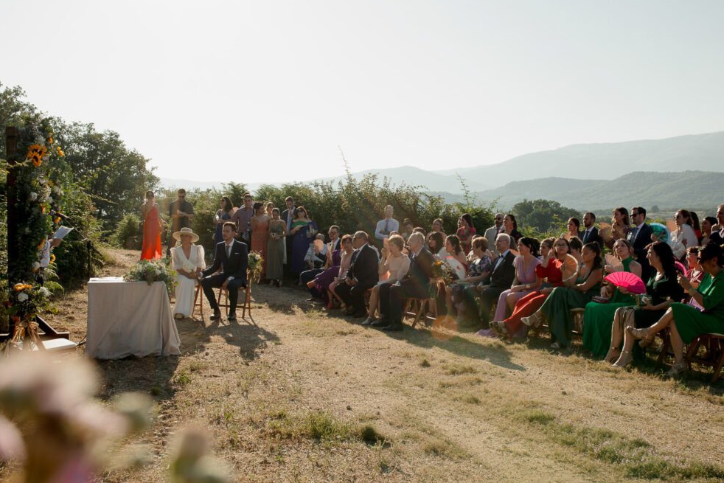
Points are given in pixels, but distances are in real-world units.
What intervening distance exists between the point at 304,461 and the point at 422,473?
90cm

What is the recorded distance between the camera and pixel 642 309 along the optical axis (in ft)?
24.7

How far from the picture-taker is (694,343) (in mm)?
6931

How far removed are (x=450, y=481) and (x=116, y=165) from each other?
159ft

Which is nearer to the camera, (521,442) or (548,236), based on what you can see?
(521,442)

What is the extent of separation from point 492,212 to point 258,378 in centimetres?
1055

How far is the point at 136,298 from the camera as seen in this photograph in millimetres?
7290

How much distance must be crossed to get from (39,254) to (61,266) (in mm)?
5384

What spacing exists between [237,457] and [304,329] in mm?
5153

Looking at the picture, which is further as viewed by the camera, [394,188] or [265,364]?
[394,188]

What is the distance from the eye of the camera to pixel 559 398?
5.95 m

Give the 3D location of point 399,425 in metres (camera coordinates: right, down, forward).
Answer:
(0.33, 1.64, 5.15)

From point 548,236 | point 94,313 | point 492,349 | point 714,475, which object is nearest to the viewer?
point 714,475

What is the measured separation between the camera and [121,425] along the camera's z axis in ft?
1.80

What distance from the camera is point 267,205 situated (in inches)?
599

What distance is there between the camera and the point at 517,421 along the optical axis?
5341mm

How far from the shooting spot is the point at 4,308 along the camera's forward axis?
709cm

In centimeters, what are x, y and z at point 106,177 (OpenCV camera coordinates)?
(-1960, -492, 4428)

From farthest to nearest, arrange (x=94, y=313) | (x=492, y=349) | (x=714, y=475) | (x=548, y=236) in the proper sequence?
(x=548, y=236) → (x=492, y=349) → (x=94, y=313) → (x=714, y=475)

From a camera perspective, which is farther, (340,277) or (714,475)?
(340,277)

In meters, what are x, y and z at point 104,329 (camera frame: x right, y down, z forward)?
(-3.14, 1.08, 7.02)

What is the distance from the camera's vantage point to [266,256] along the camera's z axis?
14.5m

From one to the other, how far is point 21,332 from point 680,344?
24.7 ft
